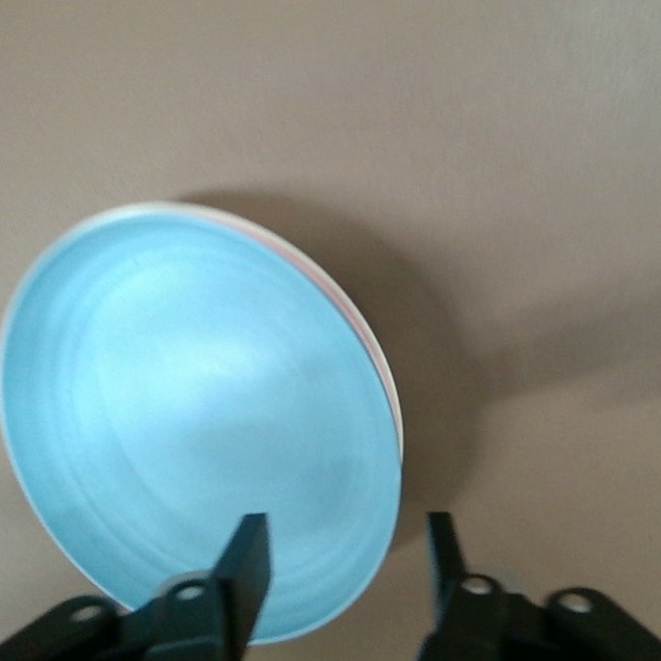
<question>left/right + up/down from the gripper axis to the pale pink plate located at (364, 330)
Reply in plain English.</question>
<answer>Aligning the claw with the pale pink plate located at (364, 330) in the gripper's own frame takes 0.004 m to the right and 0.058 m up.</answer>
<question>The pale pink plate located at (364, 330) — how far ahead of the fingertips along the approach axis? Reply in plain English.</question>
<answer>In the gripper's forward direction, the gap from the tips to the pale pink plate located at (364, 330) measures 0.047 m.</answer>
